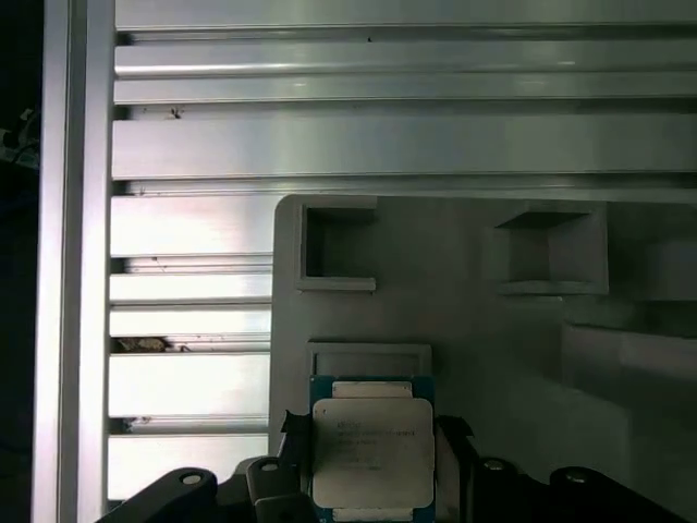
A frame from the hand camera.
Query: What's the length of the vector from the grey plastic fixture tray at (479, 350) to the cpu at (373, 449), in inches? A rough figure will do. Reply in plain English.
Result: Going straight from the grey plastic fixture tray at (479, 350) to the cpu at (373, 449) covers 3 in.
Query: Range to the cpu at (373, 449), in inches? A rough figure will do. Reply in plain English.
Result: The cpu at (373, 449) lies at roughly 6 in from the camera.
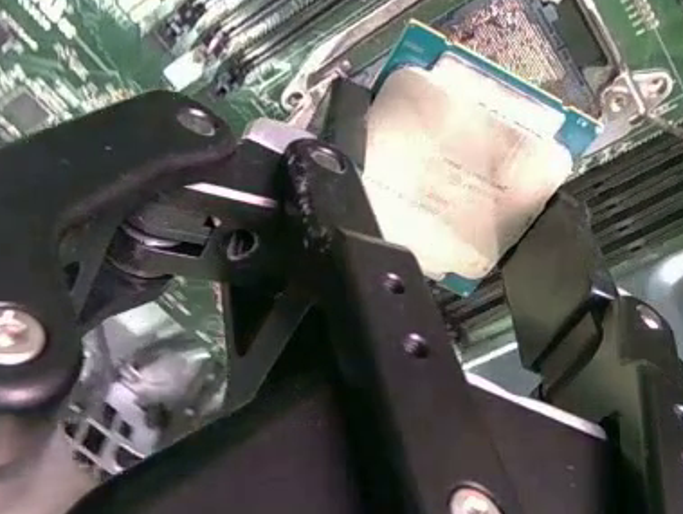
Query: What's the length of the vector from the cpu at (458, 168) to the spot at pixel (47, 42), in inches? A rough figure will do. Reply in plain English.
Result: Going straight from the cpu at (458, 168) to the spot at pixel (47, 42) covers 5 in.
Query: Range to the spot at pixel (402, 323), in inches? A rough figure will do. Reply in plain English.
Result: The spot at pixel (402, 323) lies at roughly 3 in from the camera.
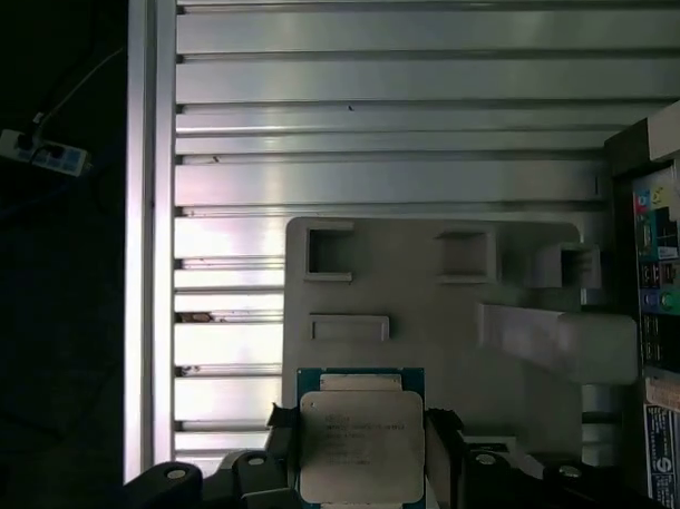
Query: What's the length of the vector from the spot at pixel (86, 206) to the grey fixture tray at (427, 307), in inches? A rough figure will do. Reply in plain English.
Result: Going straight from the spot at pixel (86, 206) to the grey fixture tray at (427, 307) covers 44 in.
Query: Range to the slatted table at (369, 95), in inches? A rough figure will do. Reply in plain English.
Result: The slatted table at (369, 95) lies at roughly 13 in from the camera.
